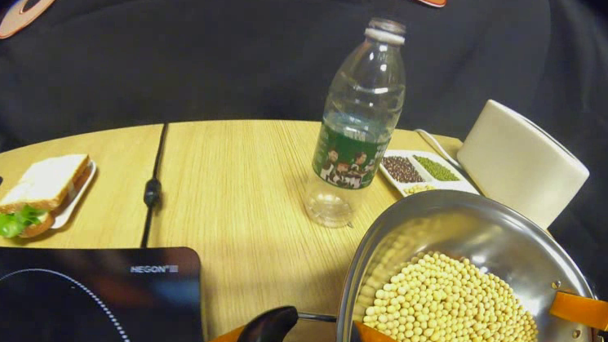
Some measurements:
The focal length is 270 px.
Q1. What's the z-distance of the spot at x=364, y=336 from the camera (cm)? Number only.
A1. 10.3

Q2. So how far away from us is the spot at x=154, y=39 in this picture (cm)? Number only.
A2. 30.4

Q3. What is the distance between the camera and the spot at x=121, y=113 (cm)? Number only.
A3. 37.5

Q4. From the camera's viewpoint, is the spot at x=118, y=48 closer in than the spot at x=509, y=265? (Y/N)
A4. N

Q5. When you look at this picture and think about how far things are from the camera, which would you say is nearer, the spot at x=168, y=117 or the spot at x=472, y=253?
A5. spot at x=472, y=253

